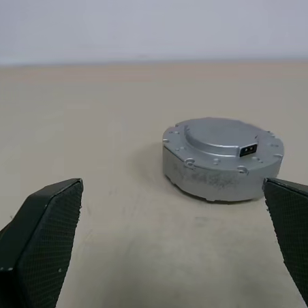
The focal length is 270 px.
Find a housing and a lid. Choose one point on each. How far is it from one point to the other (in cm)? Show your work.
Housing: pixel (224, 159), depth ≈ 18.3 cm
Lid: pixel (222, 139), depth ≈ 19.2 cm
Gap across the image ≈ 1.4 cm
Depth gap = 19.2 − 18.3 = 0.9 cm
Straight-line distance = √(gap across the image² + depth gap²) = √(1.4² + 0.9²) = 1.7 cm
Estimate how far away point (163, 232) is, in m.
0.17
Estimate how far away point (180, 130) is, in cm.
21.8
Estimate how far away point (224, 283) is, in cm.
13.4
